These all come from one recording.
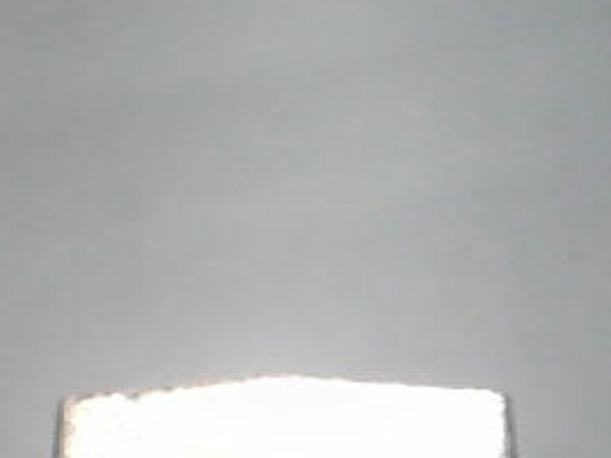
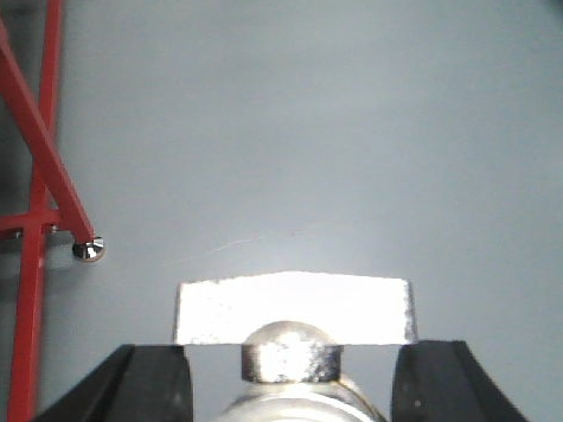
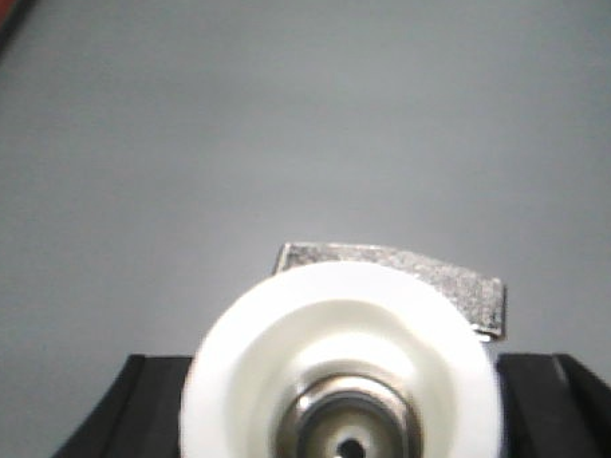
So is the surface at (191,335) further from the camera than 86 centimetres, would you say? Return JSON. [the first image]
{"answer": true}
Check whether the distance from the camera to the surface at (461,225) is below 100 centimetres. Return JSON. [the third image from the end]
{"answer": false}
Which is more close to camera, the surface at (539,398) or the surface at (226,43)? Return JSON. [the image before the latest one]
{"answer": "surface at (539,398)"}
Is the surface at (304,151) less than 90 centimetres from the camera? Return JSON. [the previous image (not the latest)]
{"answer": false}
